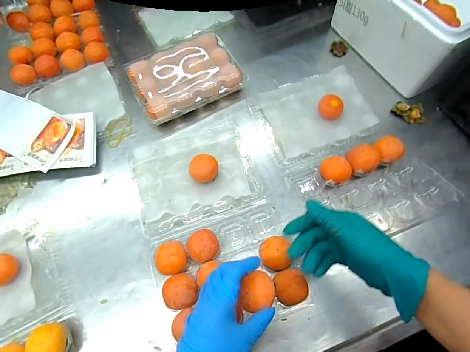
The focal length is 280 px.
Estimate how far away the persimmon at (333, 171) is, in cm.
50.2
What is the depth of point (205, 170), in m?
0.498
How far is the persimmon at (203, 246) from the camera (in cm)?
45.8
